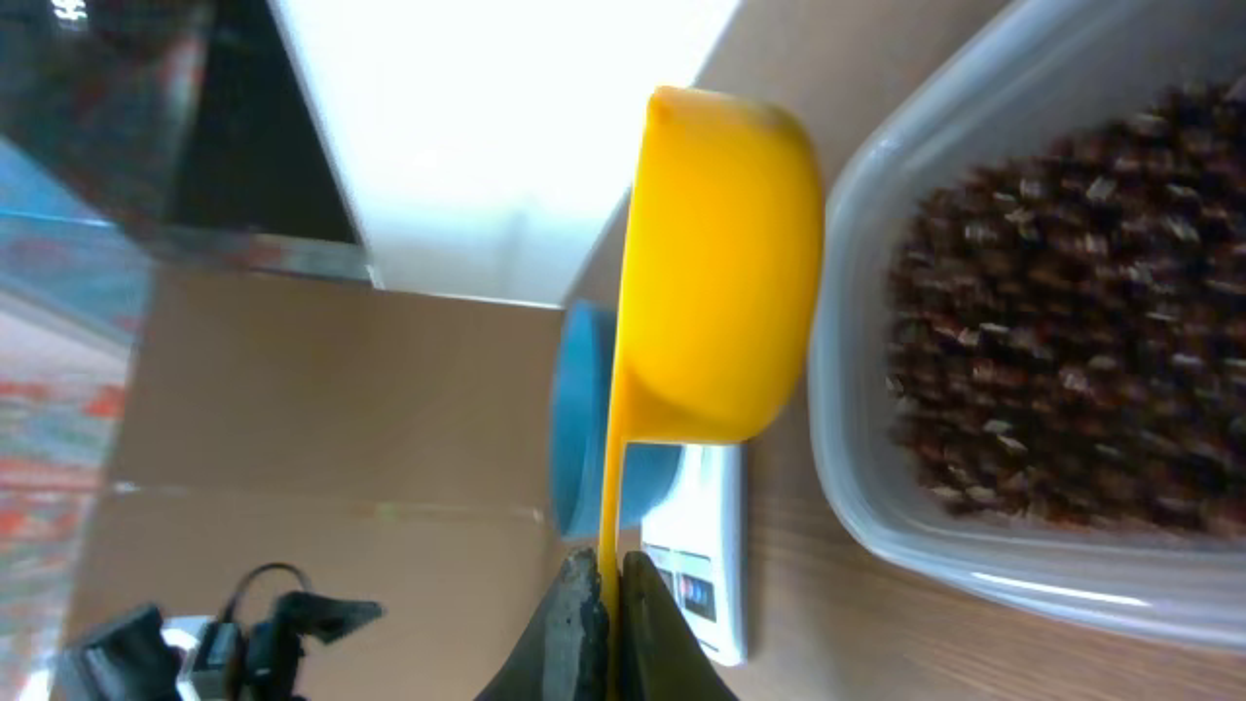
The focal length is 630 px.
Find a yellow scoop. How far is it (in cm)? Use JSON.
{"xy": [725, 221], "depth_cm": 9.6}
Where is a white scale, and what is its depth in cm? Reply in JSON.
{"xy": [694, 524], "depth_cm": 41.2}
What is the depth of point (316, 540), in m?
1.104
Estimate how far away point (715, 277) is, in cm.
9.6
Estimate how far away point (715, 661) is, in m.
0.381
